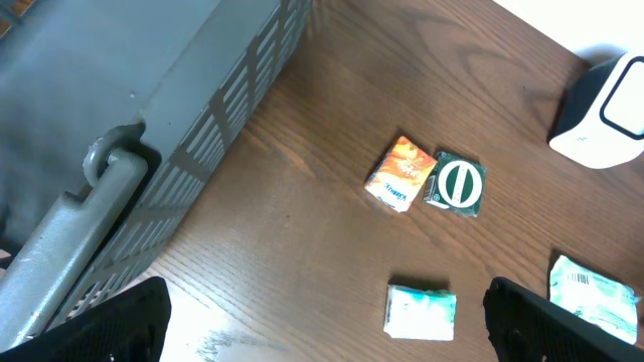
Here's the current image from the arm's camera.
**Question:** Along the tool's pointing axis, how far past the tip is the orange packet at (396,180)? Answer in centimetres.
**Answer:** 26.2 centimetres along the approach axis.

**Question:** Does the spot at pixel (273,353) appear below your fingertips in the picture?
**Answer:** Yes.

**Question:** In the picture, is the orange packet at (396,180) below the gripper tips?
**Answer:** No.

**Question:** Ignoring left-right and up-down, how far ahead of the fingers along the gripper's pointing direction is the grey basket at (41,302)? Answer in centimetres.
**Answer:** Something like 3.1 centimetres.

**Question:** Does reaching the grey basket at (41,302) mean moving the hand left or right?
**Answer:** Pretty sure it's left.

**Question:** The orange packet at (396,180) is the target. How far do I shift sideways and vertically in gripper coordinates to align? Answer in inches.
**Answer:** Go 3.2 inches right and 3.5 inches down.

